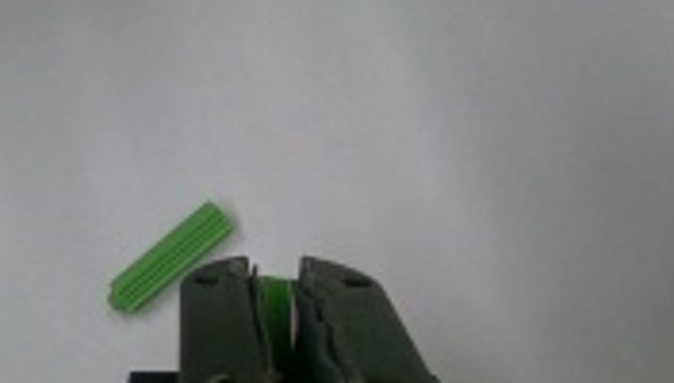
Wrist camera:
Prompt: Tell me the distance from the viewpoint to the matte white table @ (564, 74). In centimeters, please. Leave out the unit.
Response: 16.2

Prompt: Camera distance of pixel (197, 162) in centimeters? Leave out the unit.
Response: 15.6

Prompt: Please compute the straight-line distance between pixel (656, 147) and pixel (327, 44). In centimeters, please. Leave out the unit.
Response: 6.1

